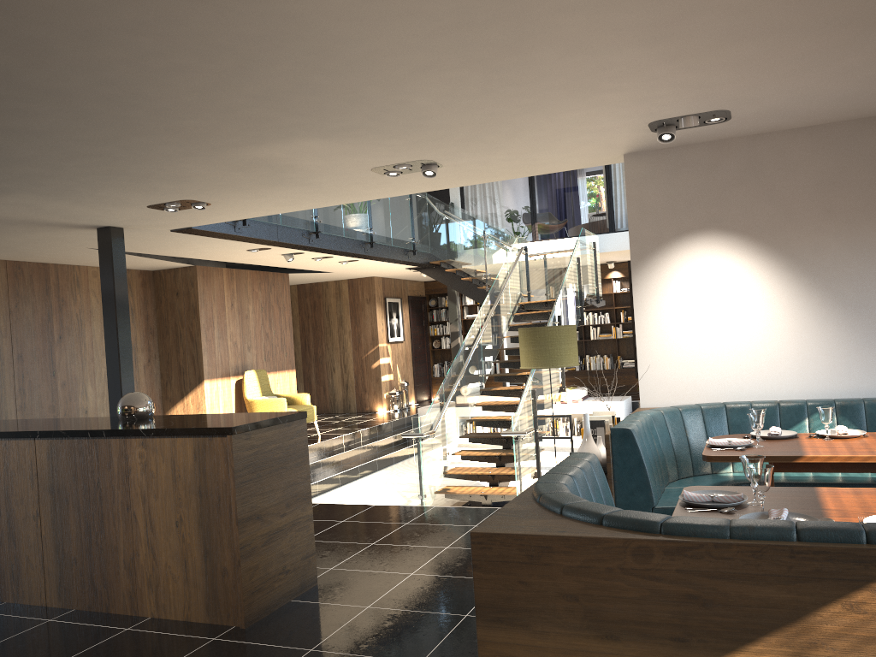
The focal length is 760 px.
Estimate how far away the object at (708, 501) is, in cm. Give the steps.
Edge pixels: (678, 500), (747, 502)
Physical size: about 28.2 cm
Size in the image = sqrt((747 - 678)^2 + (502 - 500)^2) = 69 px
Distance = focal length * physical size / size in the image = 760 * 28.2 / 69 = 310.6 cm
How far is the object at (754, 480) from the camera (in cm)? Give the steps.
Edge pixels: (761, 455), (761, 507)
Physical size: about 20.7 cm
Size in the image = 507 - 455 = 52 px
Distance = focal length * physical size / size in the image = 760 * 20.7 / 52 = 302.5 cm
